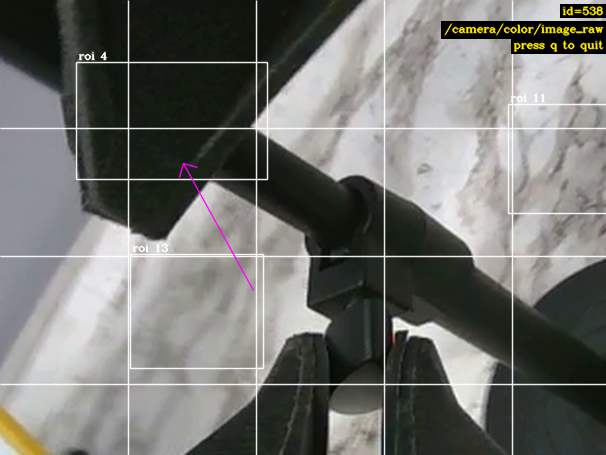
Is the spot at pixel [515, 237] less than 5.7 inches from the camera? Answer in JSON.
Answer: {"answer": false}
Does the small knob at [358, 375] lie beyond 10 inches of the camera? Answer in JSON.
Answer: {"answer": false}
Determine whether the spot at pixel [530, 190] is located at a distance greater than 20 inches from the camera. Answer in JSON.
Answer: {"answer": false}
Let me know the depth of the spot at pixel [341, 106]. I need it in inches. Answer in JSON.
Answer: {"answer_in": 17.2}
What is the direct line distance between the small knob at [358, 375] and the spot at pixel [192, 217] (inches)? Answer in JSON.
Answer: {"answer_in": 14.8}
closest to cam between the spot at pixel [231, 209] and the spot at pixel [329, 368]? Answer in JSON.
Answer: {"answer": "spot at pixel [329, 368]"}
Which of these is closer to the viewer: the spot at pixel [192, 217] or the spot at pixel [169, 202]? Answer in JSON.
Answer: {"answer": "spot at pixel [169, 202]"}
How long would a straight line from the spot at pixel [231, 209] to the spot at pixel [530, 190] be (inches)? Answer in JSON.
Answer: {"answer_in": 8.2}
